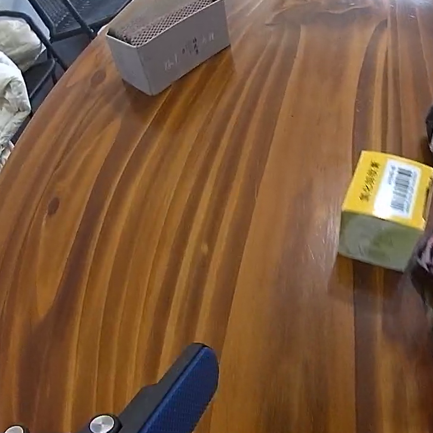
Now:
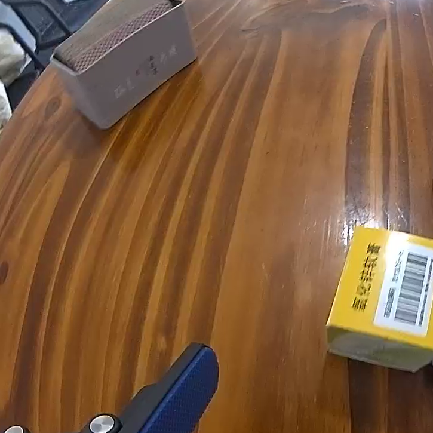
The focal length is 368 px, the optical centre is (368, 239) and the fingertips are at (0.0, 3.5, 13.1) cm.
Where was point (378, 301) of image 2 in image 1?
[377, 195]
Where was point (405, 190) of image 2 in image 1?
[399, 144]
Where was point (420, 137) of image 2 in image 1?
[411, 108]
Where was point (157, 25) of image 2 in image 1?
[204, 13]
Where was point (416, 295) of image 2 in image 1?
[404, 193]
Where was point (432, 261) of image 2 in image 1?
[415, 174]
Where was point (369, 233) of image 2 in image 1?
[371, 156]
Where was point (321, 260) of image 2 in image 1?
[333, 190]
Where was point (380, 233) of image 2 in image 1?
[379, 156]
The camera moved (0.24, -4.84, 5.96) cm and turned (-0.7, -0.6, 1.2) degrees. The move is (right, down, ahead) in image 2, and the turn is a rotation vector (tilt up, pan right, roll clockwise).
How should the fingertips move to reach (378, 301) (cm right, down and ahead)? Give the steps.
In image 1: (377, 195)
Lens distortion: small
Corrected for the turn = (377, 195) rotated by (0.7, 0.6, -1.2) degrees = (380, 190)
Disparity in y = 190 - 301 = -111 px
Pixels from centre = 190 - 239 = -49 px
Depth = (focal length * move down - pixels from centre * move ahead) / disparity = (368 * (-4.84) - (-49) * 5.96) / (-111) = (-1781.12 - (-292.04)) / (-111) = -1489.08 / (-111) = 13.4 cm
Right of the camera = (x - centre x) * depth / focal length = (378 - 368) * 13.4 / 368 = 0.4 cm
Down from the camera = (y - centre y) * depth / focal length = (301 - 239) * 13.4 / 368 = 2.3 cm
Offset = (right, down, depth) - fingertips = (0.4, 2.3, 13.4) - (0.0, 3.5, 13.1) = (0.4, -1.2, 0.3) cm
Between the fingers? maybe
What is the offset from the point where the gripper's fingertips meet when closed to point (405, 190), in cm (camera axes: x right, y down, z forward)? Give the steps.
In image 1: (399, 144)
Lens distortion: small
Corrected for the turn = (399, 144) rotated by (0.7, 0.6, -1.2) degrees = (401, 138)
Disparity in y = 138 - 190 = -52 px
Pixels from centre = 138 - 239 = -101 px
Depth = (focal length * move down - pixels from centre * move ahead) / disparity = (368 * (-4.84) - (-101) * 5.96) / (-52) = (-1781.12 - (-601.96)) / (-52) = -1179.16 / (-52) = 22.7 cm
Right of the camera = (x - centre x) * depth / focal length = (405 - 368) * 22.7 / 368 = 2.3 cm
Down from the camera = (y - centre y) * depth / focal length = (190 - 239) * 22.7 / 368 = -3.0 cm
Offset = (right, down, depth) - fingertips = (2.3, -3.0, 22.7) - (0.0, 3.5, 13.1) = (2.3, -6.5, 9.6) cm
Between the fingers? no
